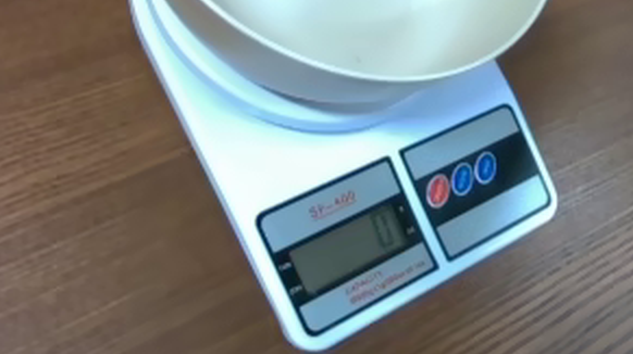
Q: Guess how far the surface at x=562, y=5 is from the lens. (Unit: centimeters)
A: 39.4
Q: Guess how far the surface at x=214, y=55 is from the lens. (Unit: centimeters)
A: 28.4
Q: Guess how far the surface at x=292, y=105 is from the lens. (Unit: centimeters)
A: 28.8
